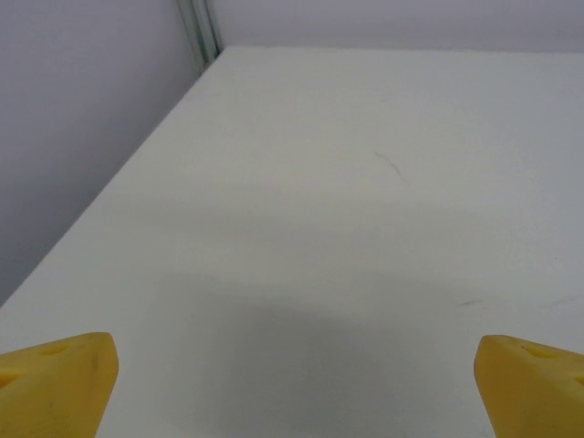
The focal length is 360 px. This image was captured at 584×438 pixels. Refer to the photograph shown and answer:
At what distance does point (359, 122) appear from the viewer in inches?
13.25

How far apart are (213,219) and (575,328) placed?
0.236 meters

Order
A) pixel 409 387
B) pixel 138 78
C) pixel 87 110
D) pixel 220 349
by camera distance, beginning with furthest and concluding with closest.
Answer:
pixel 138 78
pixel 87 110
pixel 220 349
pixel 409 387

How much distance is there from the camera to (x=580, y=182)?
25.9cm

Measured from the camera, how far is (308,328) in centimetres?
20.9

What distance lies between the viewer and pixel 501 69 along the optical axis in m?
0.371

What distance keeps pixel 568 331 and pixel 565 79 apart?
27.8 centimetres

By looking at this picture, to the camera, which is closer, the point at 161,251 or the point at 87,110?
the point at 161,251

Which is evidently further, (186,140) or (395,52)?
(395,52)

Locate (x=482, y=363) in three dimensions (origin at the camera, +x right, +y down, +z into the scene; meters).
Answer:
(0.049, 0.037, 0.090)

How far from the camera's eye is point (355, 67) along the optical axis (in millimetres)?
410

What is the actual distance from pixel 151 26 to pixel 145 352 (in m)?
0.379

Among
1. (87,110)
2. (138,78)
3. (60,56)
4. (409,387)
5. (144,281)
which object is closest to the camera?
(409,387)

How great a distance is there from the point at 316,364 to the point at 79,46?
35.2cm

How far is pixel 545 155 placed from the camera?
28.1cm

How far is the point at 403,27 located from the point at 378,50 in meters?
0.041

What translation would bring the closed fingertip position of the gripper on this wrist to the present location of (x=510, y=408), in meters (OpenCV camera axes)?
(0.048, 0.008, -0.014)

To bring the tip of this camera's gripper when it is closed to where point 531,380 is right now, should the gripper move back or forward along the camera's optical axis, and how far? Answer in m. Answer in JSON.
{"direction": "back", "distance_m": 0.021}

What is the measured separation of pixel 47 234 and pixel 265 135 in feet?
0.755

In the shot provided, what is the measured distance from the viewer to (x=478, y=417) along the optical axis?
6.68 inches

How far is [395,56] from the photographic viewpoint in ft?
1.368

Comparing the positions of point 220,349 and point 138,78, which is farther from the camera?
point 138,78

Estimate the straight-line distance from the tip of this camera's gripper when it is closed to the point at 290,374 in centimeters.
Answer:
11.1

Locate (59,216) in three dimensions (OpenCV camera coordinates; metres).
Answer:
(-0.227, -0.002, 0.350)

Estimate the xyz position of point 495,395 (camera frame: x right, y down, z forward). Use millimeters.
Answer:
(49, 42, 85)

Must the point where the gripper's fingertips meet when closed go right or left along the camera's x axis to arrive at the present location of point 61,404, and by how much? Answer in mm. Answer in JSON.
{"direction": "left", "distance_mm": 50}

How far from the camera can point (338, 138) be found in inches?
12.75
